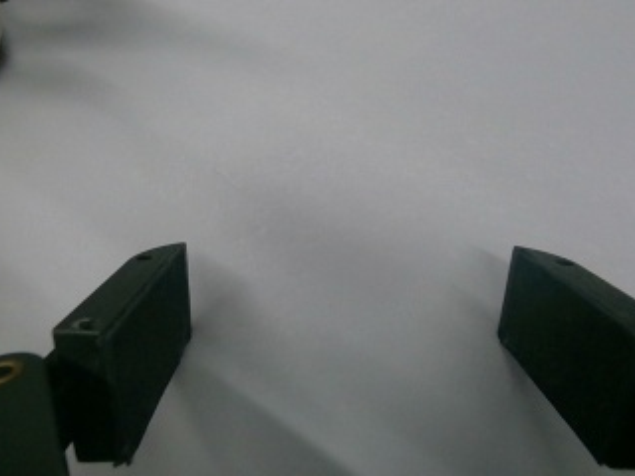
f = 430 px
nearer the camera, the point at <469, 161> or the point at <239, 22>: the point at <469, 161>
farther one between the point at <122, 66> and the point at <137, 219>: the point at <122, 66>
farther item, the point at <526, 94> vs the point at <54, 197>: the point at <526, 94>
